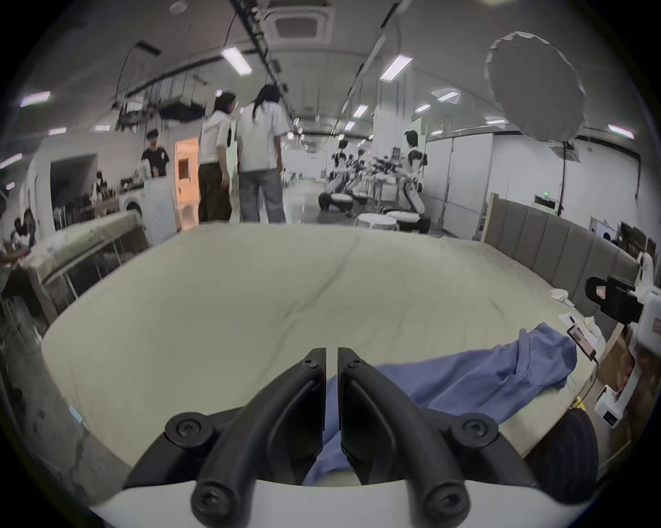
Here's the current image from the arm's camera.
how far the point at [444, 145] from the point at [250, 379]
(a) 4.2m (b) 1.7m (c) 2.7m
(a) 4.2m
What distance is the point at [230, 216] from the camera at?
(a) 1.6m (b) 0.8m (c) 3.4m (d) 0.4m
(a) 1.6m
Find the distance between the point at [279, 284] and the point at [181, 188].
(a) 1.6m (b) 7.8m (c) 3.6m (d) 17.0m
(b) 7.8m
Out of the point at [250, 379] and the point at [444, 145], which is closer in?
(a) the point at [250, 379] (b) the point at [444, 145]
(a) the point at [250, 379]
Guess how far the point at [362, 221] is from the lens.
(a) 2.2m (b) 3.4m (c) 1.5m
(c) 1.5m
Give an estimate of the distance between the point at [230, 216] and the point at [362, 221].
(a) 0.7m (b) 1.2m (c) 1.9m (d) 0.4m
(b) 1.2m
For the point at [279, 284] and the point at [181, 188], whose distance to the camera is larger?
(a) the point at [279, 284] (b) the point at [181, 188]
(b) the point at [181, 188]
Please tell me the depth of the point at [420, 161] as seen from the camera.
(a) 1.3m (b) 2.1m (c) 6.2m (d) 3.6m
(b) 2.1m
